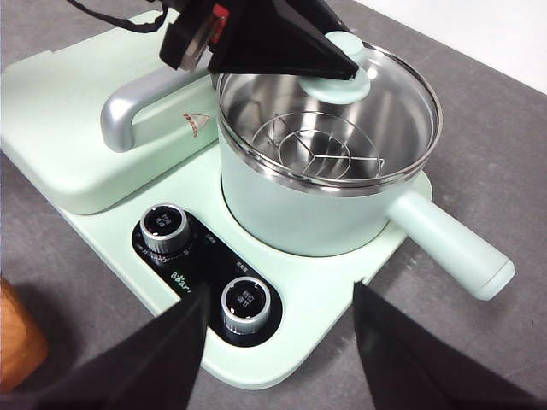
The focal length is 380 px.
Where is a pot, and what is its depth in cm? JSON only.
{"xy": [304, 185], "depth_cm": 23.1}
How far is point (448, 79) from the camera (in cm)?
55.5
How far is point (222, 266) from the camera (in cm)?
28.5
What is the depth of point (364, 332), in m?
0.106
